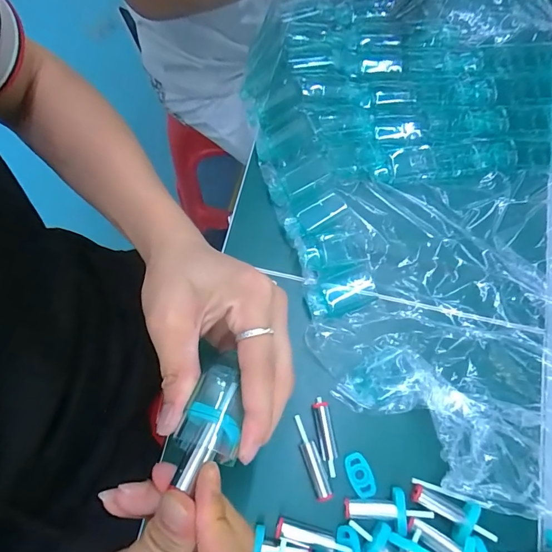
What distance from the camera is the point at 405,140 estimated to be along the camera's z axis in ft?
1.286

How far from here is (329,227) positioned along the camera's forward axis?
14.36 inches

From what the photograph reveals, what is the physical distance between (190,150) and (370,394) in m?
0.668

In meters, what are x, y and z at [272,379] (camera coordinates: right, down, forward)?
(-0.002, 0.053, 0.204)

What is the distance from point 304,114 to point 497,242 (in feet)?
0.709

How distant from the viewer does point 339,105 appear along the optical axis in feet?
1.294

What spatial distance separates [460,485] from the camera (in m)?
0.292

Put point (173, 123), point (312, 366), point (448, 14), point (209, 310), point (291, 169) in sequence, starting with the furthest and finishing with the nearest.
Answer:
point (173, 123) > point (448, 14) > point (291, 169) > point (312, 366) > point (209, 310)

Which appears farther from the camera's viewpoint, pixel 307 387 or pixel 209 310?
pixel 307 387

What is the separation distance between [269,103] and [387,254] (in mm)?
194

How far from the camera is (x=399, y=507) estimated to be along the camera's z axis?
11.68 inches

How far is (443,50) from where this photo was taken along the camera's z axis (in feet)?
1.421

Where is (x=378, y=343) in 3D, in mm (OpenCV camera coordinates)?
(87, 57, 335)

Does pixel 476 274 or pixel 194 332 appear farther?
pixel 476 274

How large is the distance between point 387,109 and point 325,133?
0.075 meters

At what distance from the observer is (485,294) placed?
1.086ft

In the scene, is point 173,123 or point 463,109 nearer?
point 463,109

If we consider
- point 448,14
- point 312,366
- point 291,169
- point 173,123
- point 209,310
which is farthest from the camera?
point 173,123

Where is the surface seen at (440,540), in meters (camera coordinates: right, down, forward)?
(0.119, 0.190, 0.285)

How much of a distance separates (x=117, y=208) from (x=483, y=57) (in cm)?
41.4

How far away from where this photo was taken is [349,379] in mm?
325

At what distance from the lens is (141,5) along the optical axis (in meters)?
0.433

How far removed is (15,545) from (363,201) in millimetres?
444
